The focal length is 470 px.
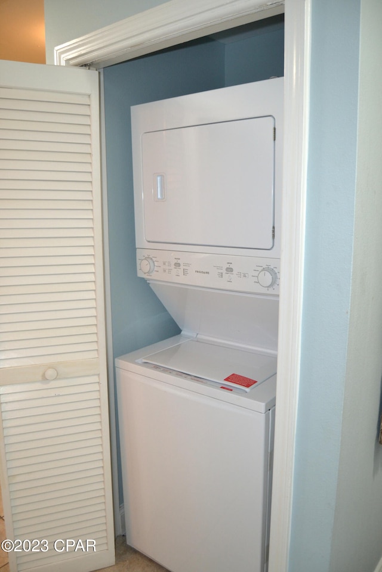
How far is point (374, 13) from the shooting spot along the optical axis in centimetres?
123

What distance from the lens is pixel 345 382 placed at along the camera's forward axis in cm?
129

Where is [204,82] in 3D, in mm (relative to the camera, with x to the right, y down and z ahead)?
(70, -1059, 2420)

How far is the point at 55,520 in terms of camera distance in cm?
200

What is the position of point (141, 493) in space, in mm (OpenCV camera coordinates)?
(-217, 917, 2055)

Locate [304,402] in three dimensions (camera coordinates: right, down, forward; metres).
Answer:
(0.33, 0.34, 1.36)

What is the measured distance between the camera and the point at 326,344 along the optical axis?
1.29 meters

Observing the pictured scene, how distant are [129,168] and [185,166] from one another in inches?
17.9

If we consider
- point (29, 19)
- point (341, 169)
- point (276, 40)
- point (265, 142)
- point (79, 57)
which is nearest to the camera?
point (341, 169)

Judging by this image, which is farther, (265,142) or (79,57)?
(79,57)

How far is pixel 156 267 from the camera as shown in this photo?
78.0 inches

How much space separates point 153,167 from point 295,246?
0.83m

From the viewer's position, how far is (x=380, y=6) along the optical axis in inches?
50.0

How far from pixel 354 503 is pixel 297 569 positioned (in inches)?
11.1

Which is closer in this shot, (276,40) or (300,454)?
(300,454)

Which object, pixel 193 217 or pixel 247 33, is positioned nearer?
pixel 193 217

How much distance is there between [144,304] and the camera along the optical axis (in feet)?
7.43

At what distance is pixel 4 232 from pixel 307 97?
119cm

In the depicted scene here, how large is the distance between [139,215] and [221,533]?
131 centimetres

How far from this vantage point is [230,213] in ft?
5.46

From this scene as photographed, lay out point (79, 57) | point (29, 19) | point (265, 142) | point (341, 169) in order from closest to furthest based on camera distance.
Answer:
1. point (341, 169)
2. point (265, 142)
3. point (79, 57)
4. point (29, 19)

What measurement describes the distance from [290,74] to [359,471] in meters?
1.27

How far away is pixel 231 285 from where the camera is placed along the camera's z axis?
1.73 meters
